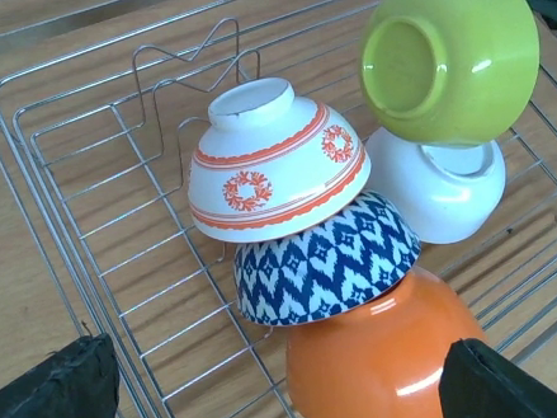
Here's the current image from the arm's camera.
The way the orange bowl seen at (364, 367) must go, vertically in the frame, to land at the blue-and-white bowl seen at (320, 272) is up.
For the yellow-green bowl seen at (449, 52) to end up where the blue-and-white bowl seen at (320, 272) is, the camera-frame move is 6.7 centimetres to the left, 11.2 centimetres down and 0.6 centimetres back.
In this photo, the way the orange bowl seen at (364, 367) must go, left or right, to reach the yellow-green bowl seen at (449, 52) is right.
As the camera sees it, getting the yellow-green bowl seen at (449, 52) to the white bowl seen at (281, 161) takes a move of 8.7 centimetres to the left, 5.6 centimetres down and 0.1 centimetres back.
